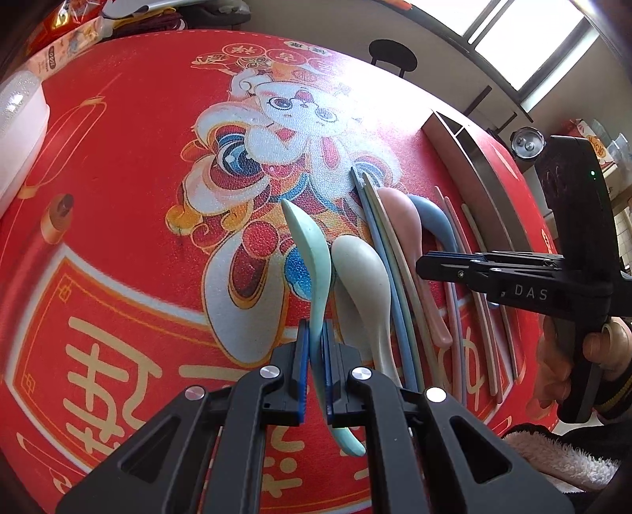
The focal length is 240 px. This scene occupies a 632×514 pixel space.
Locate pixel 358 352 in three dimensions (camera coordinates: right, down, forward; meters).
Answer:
(0.019, 0.038, 0.097)

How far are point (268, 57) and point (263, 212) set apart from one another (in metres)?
0.311

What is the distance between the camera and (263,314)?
0.139 m

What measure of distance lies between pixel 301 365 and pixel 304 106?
0.870ft

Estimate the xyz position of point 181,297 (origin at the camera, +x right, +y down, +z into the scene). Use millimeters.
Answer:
(-77, 20, 126)

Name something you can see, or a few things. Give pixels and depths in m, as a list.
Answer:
- red printed mat (118, 178): 0.135 m
- mint-green plastic soup spoon (311, 253): 0.127 m

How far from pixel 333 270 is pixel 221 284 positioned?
2.85 inches

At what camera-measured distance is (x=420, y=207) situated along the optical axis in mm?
203

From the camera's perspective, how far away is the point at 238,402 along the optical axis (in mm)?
63

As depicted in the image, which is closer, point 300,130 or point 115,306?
point 115,306

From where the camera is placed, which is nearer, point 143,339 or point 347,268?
point 143,339

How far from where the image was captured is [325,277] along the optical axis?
0.127 metres

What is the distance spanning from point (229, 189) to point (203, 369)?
122mm

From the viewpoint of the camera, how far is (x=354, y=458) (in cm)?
11.8

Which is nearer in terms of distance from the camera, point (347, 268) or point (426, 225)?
point (347, 268)

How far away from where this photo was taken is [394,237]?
188mm

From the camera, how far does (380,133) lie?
26.5cm

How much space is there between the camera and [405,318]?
0.169 metres
